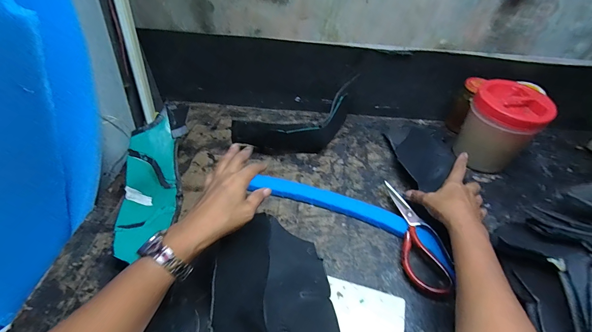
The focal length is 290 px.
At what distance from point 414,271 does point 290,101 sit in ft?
1.596

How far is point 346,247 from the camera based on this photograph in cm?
46.6

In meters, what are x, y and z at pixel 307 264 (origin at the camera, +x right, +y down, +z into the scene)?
(0.016, 0.141, 0.416)

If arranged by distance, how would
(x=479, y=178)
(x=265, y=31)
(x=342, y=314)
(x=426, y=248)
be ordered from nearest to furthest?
(x=342, y=314) < (x=426, y=248) < (x=479, y=178) < (x=265, y=31)

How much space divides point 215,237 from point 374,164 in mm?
369

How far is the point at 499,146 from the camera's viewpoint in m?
0.527

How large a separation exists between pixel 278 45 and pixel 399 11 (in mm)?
269

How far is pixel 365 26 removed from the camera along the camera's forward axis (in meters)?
0.603

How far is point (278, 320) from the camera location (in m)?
0.338

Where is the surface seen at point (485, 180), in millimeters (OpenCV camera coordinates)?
(366, 28, 565)

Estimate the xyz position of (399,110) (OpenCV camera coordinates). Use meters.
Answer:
(0.256, -0.138, 0.724)

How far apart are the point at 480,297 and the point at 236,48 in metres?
0.669

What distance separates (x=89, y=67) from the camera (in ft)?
1.457

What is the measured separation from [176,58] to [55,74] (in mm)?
358

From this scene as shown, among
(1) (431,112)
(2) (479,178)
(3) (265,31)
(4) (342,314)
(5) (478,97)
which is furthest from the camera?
(1) (431,112)

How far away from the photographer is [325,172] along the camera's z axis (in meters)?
0.574

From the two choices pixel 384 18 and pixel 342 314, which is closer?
pixel 342 314

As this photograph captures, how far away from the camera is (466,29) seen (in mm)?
580

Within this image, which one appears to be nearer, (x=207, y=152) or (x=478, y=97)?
(x=478, y=97)

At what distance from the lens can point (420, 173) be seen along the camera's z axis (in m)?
0.510

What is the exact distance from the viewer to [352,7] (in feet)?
1.898

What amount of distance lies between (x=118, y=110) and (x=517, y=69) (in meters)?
0.853
